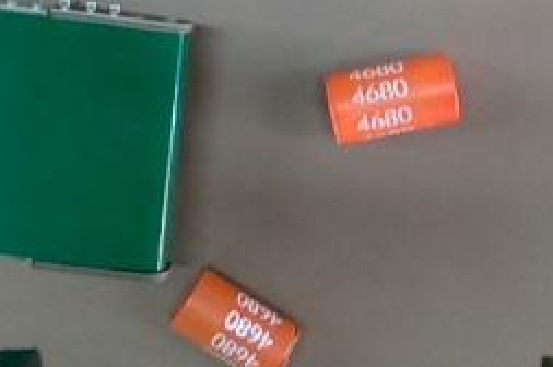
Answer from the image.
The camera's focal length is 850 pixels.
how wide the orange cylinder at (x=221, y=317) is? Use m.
~0.045 meters
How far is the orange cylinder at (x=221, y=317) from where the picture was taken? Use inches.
~22.1 inches
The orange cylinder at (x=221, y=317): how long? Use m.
~0.079 meters
